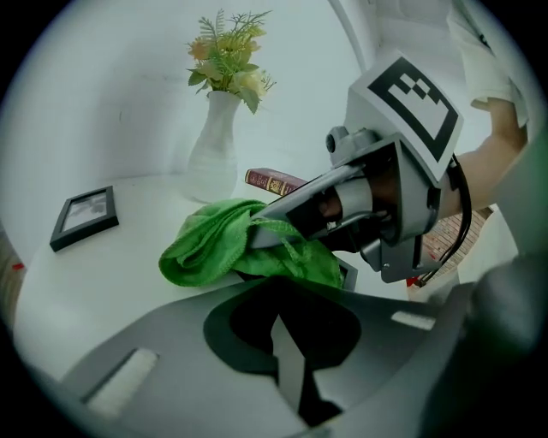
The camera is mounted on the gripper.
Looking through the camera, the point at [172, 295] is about 8 centimetres away.
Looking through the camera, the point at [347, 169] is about 8 centimetres away.
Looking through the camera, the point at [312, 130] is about 72 centimetres away.
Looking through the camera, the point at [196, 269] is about 9 centimetres away.
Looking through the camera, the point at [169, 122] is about 25 centimetres away.
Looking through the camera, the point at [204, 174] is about 20 centimetres away.
